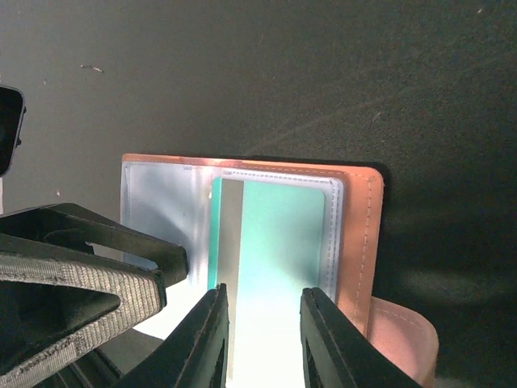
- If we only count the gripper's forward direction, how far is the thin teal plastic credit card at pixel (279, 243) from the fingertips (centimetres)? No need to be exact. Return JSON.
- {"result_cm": 3}
